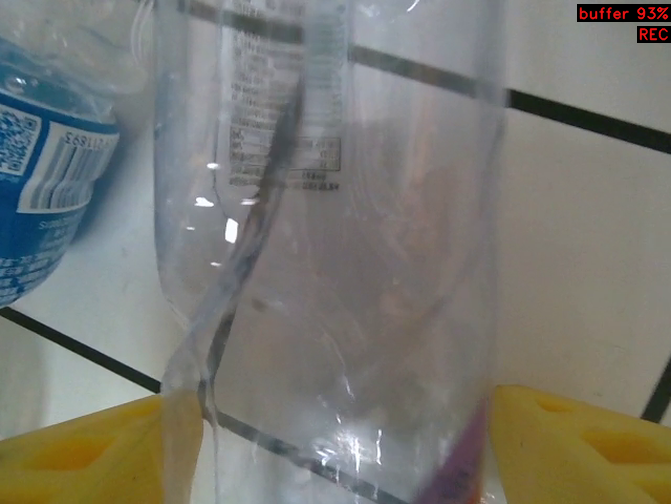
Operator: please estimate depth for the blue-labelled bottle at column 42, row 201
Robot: 3.3 inches.
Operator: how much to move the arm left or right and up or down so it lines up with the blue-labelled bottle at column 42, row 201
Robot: Left by 2.4 inches, up by 1.8 inches.
